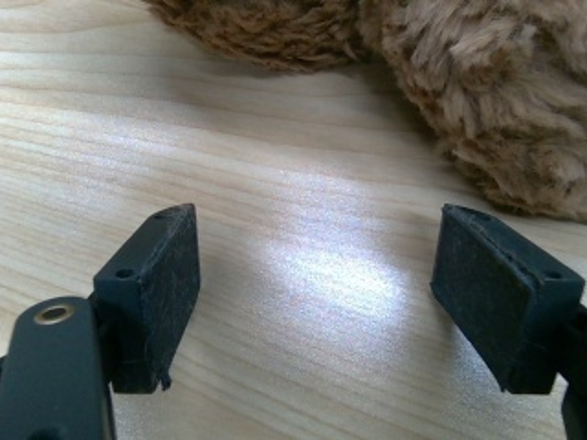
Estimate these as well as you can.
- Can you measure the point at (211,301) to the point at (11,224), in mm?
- ~64 millimeters
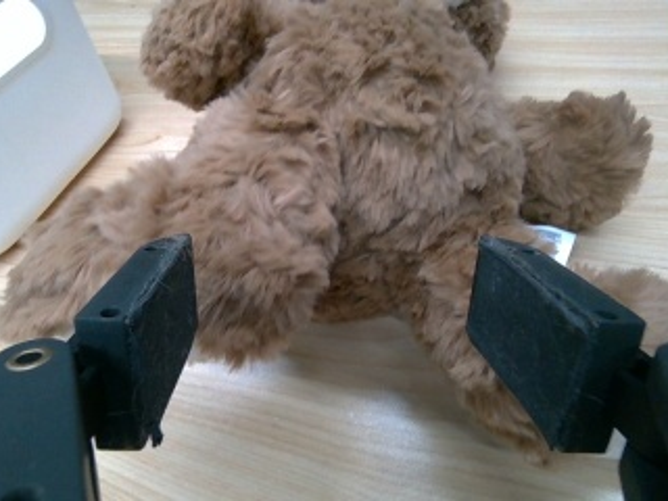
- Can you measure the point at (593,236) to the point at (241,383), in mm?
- ~181 millimeters
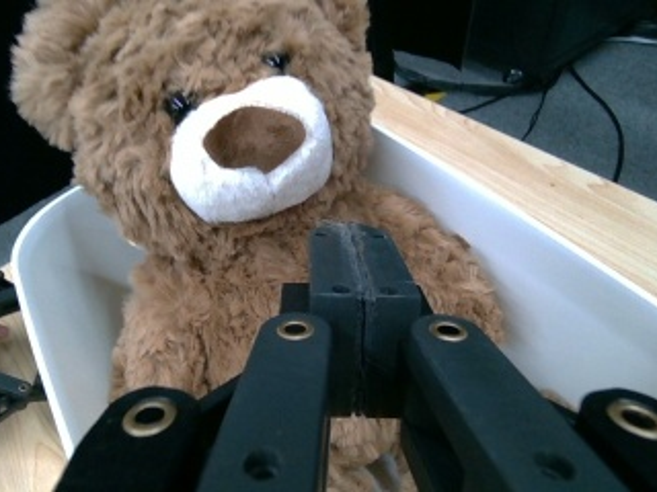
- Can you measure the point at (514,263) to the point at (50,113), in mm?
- ~200 millimeters
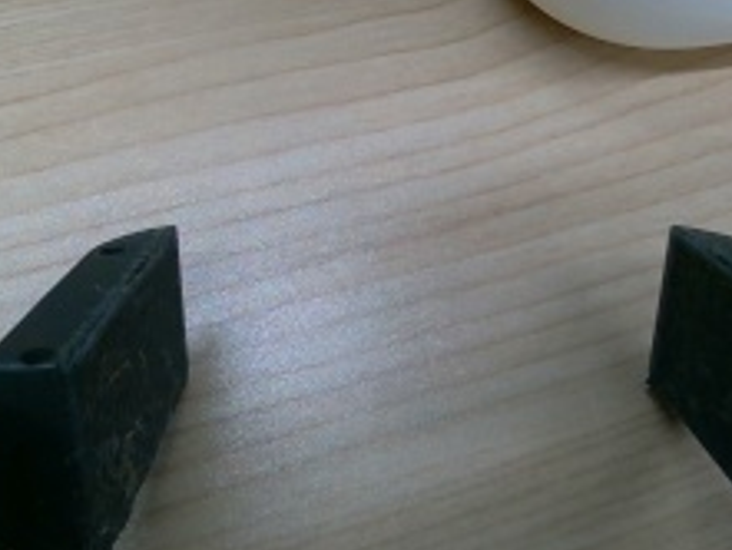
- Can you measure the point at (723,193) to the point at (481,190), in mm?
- ~52 millimeters
